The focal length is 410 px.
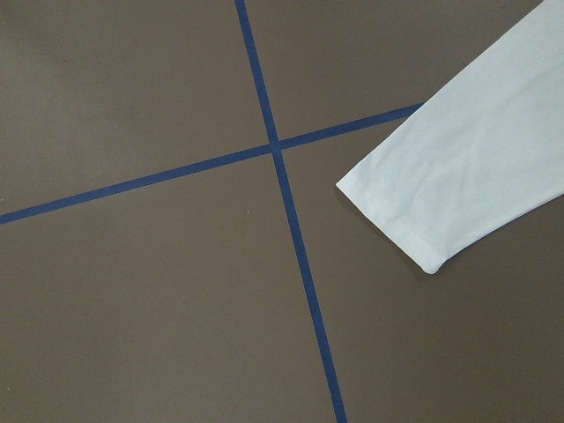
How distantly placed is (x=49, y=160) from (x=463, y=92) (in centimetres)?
44.4

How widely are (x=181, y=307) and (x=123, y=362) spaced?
0.08m

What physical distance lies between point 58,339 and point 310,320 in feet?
0.88

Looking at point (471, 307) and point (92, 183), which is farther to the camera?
point (92, 183)

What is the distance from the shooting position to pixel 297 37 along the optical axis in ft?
1.42

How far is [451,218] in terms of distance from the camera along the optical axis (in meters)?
0.40

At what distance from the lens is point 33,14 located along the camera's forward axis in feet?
1.54

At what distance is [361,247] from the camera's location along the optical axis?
40.7 centimetres

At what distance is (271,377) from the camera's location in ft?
1.33

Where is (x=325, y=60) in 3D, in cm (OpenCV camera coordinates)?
(4.5, -16.0, 42.7)

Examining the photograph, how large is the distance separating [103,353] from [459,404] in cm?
35.7

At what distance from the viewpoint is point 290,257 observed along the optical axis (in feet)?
1.36

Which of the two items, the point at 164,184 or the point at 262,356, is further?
the point at 164,184

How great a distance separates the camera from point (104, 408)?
1.384 ft

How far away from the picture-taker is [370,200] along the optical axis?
407 millimetres

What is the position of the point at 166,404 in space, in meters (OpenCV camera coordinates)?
(-0.117, 0.193, 0.415)

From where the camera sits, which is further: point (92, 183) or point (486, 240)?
point (92, 183)

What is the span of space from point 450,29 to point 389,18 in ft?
0.21

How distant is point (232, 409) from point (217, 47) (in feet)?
1.23

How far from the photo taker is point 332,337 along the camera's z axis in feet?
1.32

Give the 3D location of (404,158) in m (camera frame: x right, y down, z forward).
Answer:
(0.122, -0.055, 0.408)
